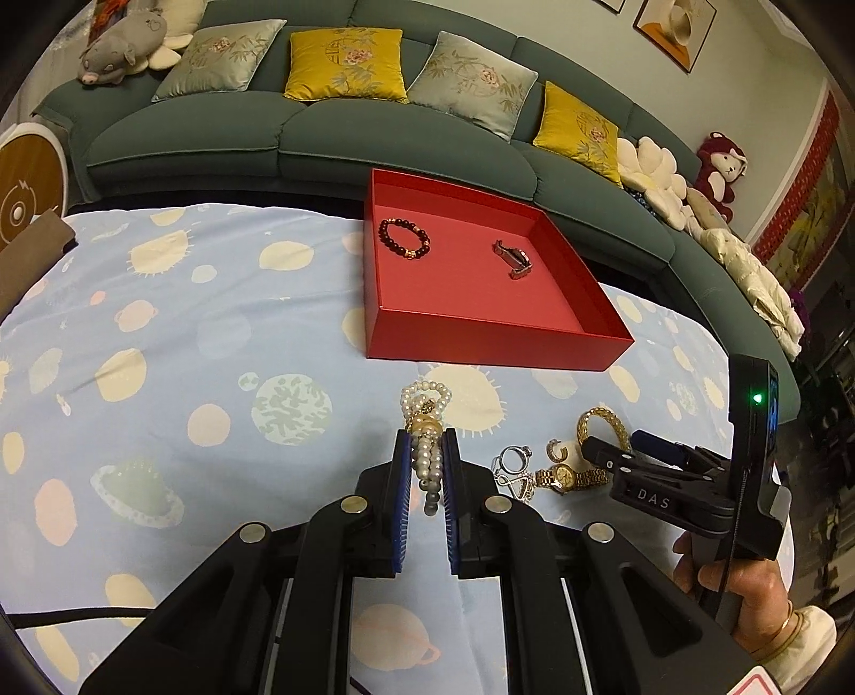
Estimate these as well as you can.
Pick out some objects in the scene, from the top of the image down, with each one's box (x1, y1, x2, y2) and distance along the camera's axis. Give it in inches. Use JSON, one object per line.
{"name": "yellow pillow", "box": [533, 81, 623, 188], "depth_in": 38.4}
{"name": "red box", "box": [364, 169, 633, 371], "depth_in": 11.8}

